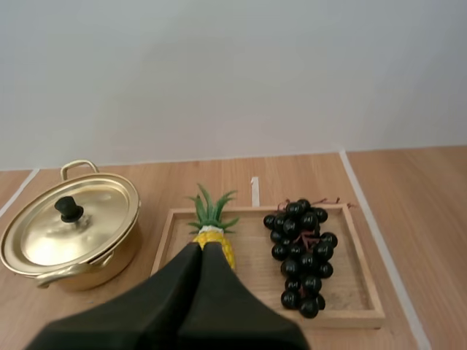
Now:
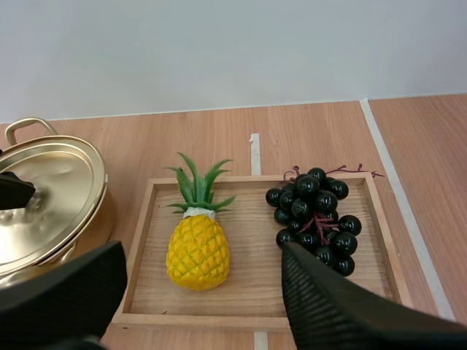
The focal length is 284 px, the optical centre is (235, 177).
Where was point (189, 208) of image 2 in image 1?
[203, 226]
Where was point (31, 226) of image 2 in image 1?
[81, 237]
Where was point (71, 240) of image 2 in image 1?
[111, 248]
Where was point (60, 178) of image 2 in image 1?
[103, 203]
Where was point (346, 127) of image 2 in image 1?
[328, 172]
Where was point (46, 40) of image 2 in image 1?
[98, 105]
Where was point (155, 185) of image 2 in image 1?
[174, 214]
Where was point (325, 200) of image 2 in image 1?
[308, 219]
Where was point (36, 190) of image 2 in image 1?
[84, 212]
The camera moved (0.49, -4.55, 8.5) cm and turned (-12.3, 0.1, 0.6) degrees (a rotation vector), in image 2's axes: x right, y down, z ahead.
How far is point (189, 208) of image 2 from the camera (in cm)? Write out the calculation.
Same point in image 1: (203, 226)
Lens distortion: small
Without the rotation = (203, 226) rotated by (12.3, -0.1, -0.6) degrees = (203, 165)
Shift in y = 165 - 208 = -43 px
Pixels from centre = 165 - 177 = -12 px
Depth = (focal length · move down - pixels from centre · move ahead) / shift = (284 · (-4.55) - (-12) · 8.5) / (-43) = (-1292.2 - (-102)) / (-43) = -1190.2 / (-43) = 27.7 cm
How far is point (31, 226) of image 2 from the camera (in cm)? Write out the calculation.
Same point in image 1: (81, 237)
Lens distortion: small
Without the rotation = (81, 237) rotated by (12.3, -0.1, -0.6) degrees = (84, 177)
Shift in x = 84 - 31 = 53 px
Pixels from centre = 84 - 235 = -151 px
Depth = (focal length · move right - pixels from centre · move ahead) / shift = (284 · 0.49 - (-151) · 8.5) / 53 = (139.16 - (-1283.5)) / 53 = 1422.66 / 53 = 26.8 cm
